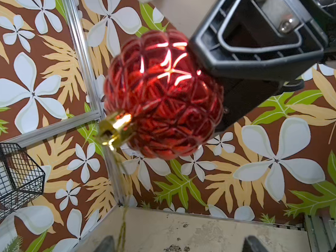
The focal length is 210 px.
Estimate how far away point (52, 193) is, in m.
0.687
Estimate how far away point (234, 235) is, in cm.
65.2
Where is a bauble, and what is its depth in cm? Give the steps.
Pixel: (163, 93)
Endpoints: (124, 46), (198, 147)
Apparent size = √((198 − 124)² + (147 − 46)²) = 125 px
Actual size ≈ 4.8 cm
Depth = focal length × actual size ÷ apparent size = 210 × 4.8 ÷ 125 = 8.1 cm
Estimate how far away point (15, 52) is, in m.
0.601
